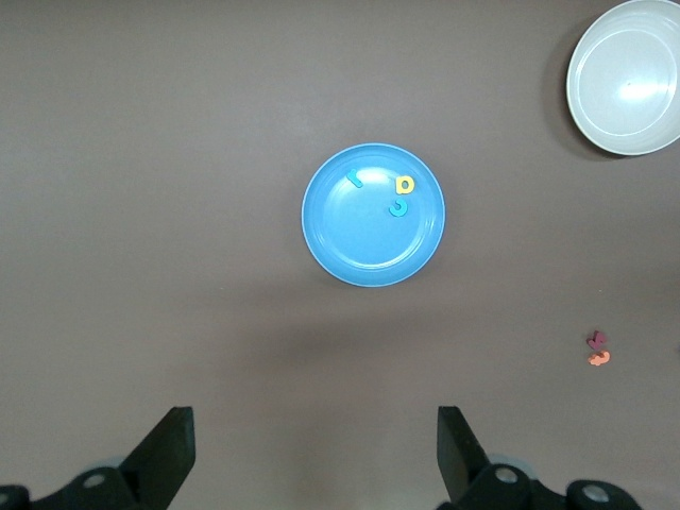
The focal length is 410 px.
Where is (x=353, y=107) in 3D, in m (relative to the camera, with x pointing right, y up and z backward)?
(0.014, 0.208, -0.564)

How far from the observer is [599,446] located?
2.187 ft

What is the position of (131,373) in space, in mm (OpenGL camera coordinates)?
(-322, -173, -620)

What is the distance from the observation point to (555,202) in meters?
0.596

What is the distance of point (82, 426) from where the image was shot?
63.3cm

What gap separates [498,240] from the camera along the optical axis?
0.603m

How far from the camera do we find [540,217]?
59.9 centimetres

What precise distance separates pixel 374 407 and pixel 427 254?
25.6cm

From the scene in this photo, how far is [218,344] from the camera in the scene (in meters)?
0.617

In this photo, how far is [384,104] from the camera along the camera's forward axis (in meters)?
0.565

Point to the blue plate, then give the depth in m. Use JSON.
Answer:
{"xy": [361, 245], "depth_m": 0.589}

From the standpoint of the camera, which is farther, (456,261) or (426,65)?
(456,261)

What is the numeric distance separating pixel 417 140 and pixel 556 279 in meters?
0.296

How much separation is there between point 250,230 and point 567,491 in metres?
0.534

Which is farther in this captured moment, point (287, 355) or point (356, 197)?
point (287, 355)

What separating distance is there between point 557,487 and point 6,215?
3.097ft

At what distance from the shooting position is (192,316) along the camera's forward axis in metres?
0.608

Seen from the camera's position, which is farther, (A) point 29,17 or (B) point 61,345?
(B) point 61,345
